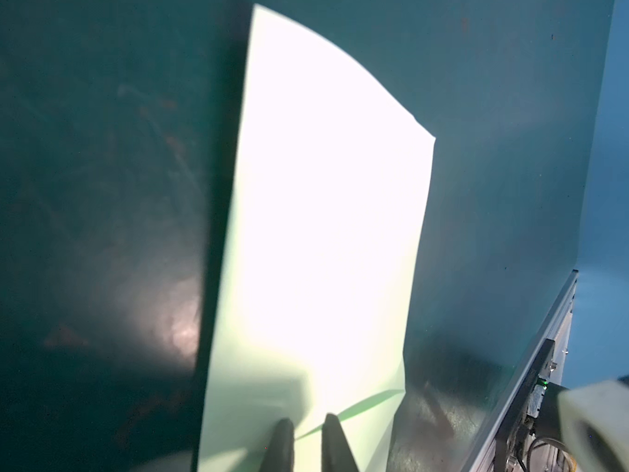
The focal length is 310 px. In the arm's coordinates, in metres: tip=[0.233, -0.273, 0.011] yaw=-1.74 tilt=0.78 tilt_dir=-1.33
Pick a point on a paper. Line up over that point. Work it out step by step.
Paper: pixel (334, 151)
Spot straight below the gripper: (295, 412)
Error right in the image ~ 0.013 m
Error up in the image ~ 0.074 m
Image right, in the arm's axes = (cos(yaw), sin(yaw)) = (cos(-1.74), sin(-1.74)) = (-0.168, -0.986)
Image up, in the arm's axes = (-sin(yaw), cos(yaw)) = (0.986, -0.168)
Move = error right * image right + error up * image up = 0.013 * (-0.168, -0.986) + 0.074 * (0.986, -0.168) = (0.071, -0.025) m
Goal = tip + move = (0.233, -0.273) + (0.071, -0.025) = (0.304, -0.298) m
Distance to move = sqrt(0.071**2 + (-0.025)**2) = 0.075 m
Already lined up (within 0.02 m)? 0.075 >= 0.02, so no
